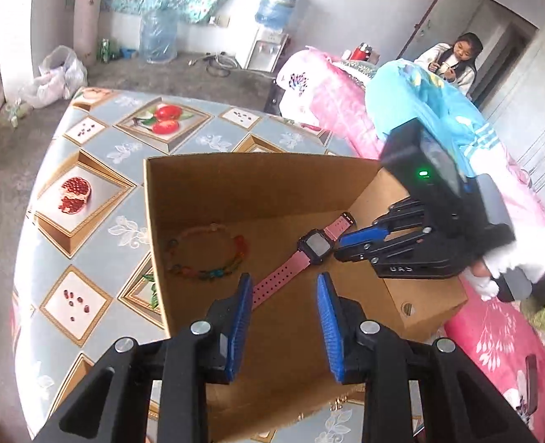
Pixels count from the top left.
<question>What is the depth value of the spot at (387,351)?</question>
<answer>6.3 cm</answer>
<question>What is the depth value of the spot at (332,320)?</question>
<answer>8.4 cm</answer>
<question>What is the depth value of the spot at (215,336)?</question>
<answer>7.8 cm</answer>
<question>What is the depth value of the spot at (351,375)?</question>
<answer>6.4 cm</answer>
